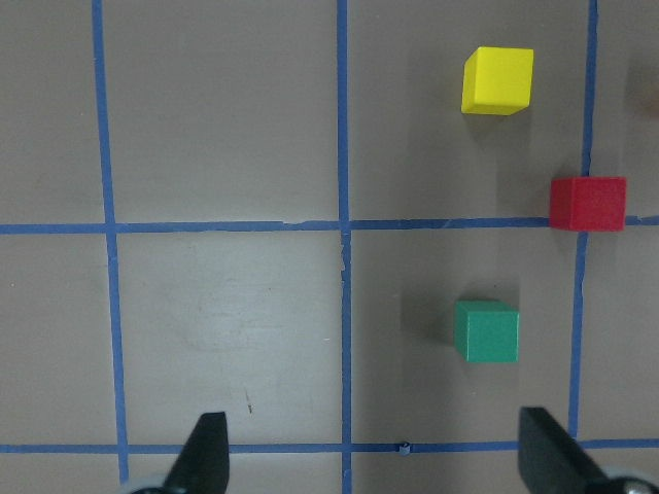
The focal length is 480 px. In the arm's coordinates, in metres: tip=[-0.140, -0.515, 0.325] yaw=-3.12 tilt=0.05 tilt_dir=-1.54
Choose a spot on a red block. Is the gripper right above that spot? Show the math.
Red block: at (587, 203)
Where the gripper would land: (347, 285)
Error right in the picture ≈ 0.218 m
Error up in the picture ≈ 0.078 m
Picture right, in the arm's axes = (cos(yaw), sin(yaw)) = (cos(-3.12), sin(-3.12)) = (-1.000, -0.022)
Picture up, in the arm's axes = (-sin(yaw), cos(yaw)) = (0.022, -1.000)
Move = error right × picture right + error up × picture up = 0.218 × (-1.000, -0.022) + 0.078 × (0.022, -1.000) = (-0.216, -0.083) m
Target = tip + move = (-0.140, -0.515) + (-0.216, -0.083) = (-0.356, -0.598) m
Length of the move = √((-0.216)² + (-0.083)²) = 0.231 m
Lined up (within 0.02 m)? 0.231 ≥ 0.02, so no
